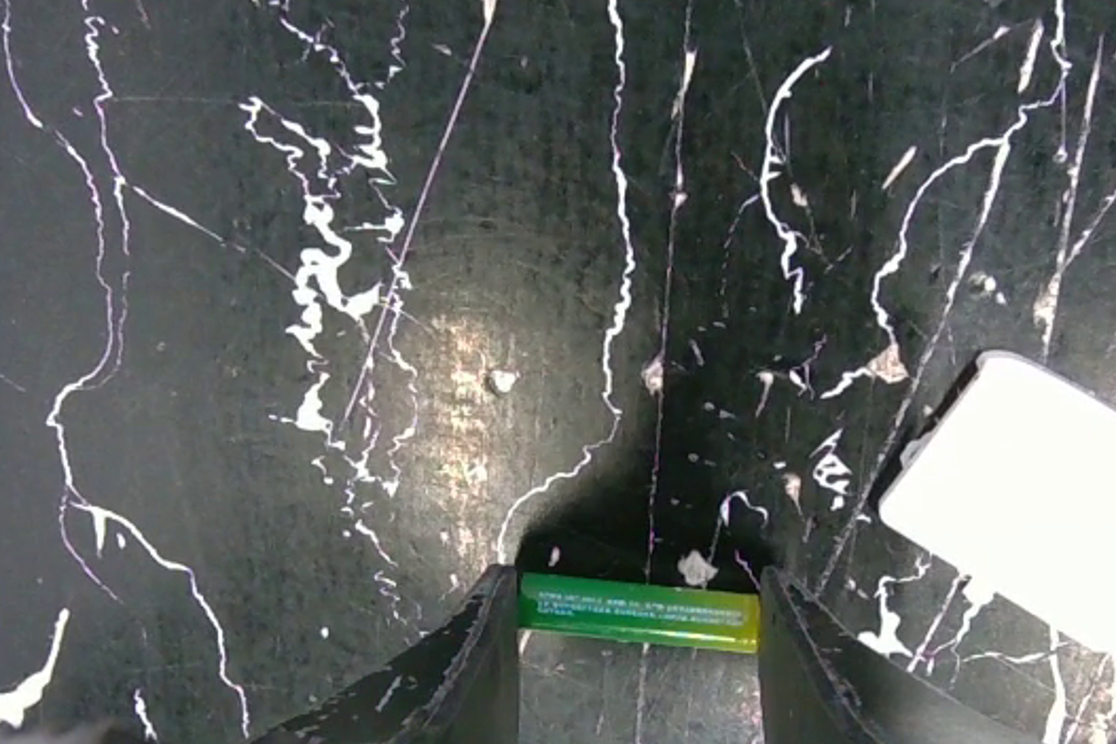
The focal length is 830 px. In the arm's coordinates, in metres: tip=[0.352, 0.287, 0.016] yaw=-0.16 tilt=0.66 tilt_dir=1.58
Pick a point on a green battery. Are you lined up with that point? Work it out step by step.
Green battery: at (630, 613)
Where the gripper would land if it went straight down: (648, 594)
Error right in the picture ~ -0.003 m
Error up in the picture ~ -0.004 m
Picture right, in the arm's axes = (cos(yaw), sin(yaw)) = (cos(-0.16), sin(-0.16)) = (0.987, -0.159)
Picture up, in the arm's axes = (-sin(yaw), cos(yaw)) = (0.159, 0.987)
Move = error right * picture right + error up * picture up = -0.003 * (0.987, -0.159) + (-0.004) * (0.159, 0.987) = (-0.004, -0.003) m
Target = tip + move = (0.352, 0.287) + (-0.004, -0.003) = (0.348, 0.284) m
Distance to move = sqrt((-0.004)**2 + (-0.003)**2) = 0.005 m
Lined up (within 0.02 m)? 0.005 < 0.02, so yes
